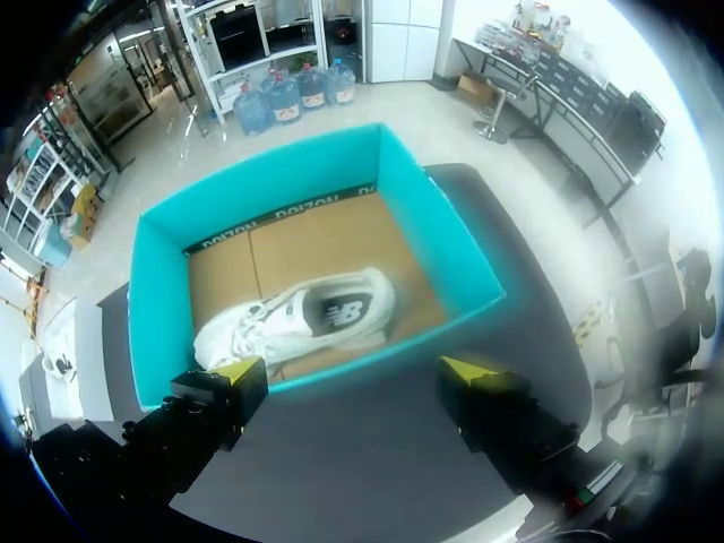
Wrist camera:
Input: I need to know whether the white sneaker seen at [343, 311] is too wide for fingers that open to 5 cm. Is it? (Y/N)
Output: Y
Input: Down or up: in the picture, where is the teal box seen at [302, 170] compared with the white sneaker?
Output: up
